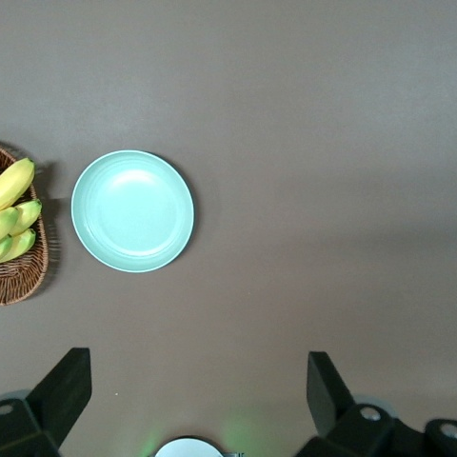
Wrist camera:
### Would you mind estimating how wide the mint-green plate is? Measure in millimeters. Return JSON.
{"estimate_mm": 200}

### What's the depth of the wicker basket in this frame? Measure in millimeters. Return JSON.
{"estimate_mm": 642}

